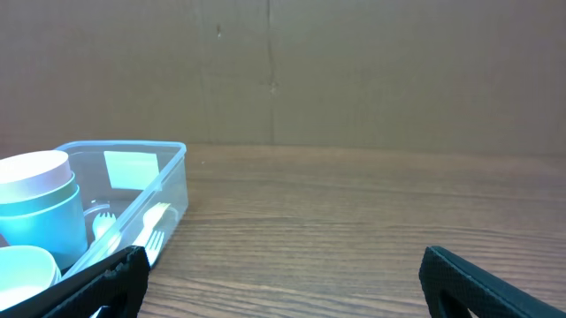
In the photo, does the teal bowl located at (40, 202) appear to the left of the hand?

yes

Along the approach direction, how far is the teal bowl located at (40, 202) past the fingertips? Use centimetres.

around 16.1 centimetres

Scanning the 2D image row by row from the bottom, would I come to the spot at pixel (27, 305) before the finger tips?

yes

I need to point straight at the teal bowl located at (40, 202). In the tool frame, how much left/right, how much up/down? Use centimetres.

left by 23.7 centimetres; down by 8.5 centimetres

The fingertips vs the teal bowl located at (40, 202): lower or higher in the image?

lower

